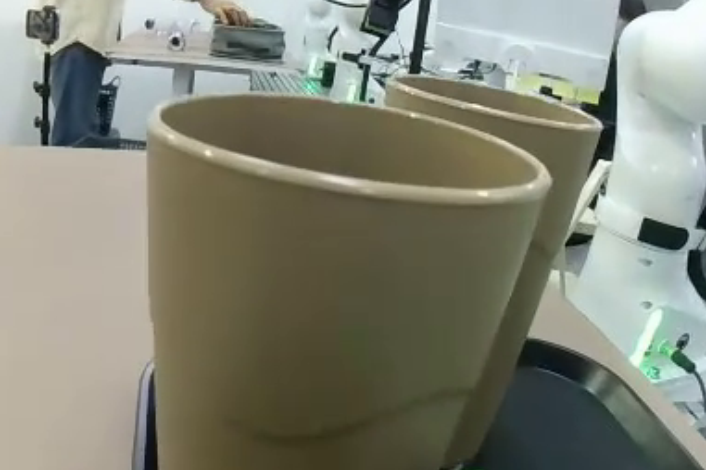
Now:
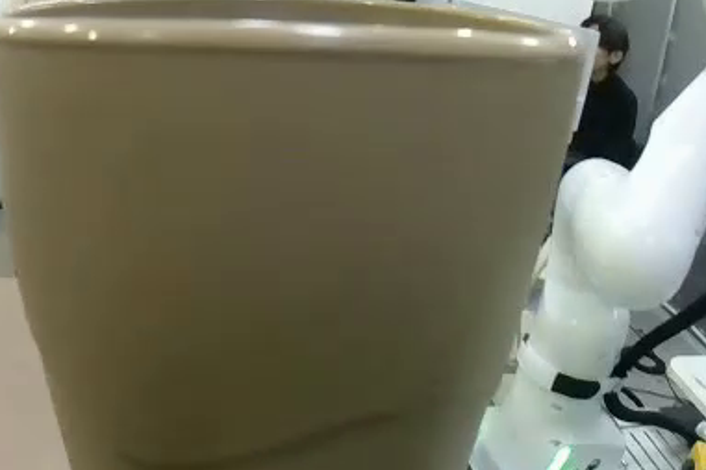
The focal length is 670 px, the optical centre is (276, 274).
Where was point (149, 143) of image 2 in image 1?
moved
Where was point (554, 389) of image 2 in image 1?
[642, 238]
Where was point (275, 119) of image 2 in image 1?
moved
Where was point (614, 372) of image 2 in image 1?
[698, 225]
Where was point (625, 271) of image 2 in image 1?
[705, 87]
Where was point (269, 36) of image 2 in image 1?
moved
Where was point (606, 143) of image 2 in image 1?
hidden
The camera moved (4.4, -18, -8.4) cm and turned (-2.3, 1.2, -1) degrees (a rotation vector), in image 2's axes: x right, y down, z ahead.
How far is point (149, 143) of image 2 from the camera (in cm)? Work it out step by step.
In image 1: it moved, so can't triangulate
Depth ≈ 5.5 cm
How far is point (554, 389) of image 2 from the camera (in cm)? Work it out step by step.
In image 1: (642, 238)
Lens distortion: too large to triangulate
Depth ≈ 70.1 cm
